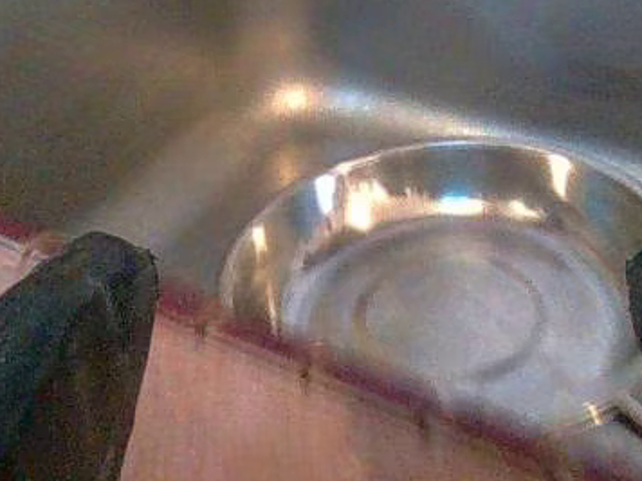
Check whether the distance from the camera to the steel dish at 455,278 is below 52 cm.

Yes

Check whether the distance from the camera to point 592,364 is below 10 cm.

No

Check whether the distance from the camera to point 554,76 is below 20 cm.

No

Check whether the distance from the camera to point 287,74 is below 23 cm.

No

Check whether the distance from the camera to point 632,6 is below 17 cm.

No

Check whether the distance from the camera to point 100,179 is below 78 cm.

Yes

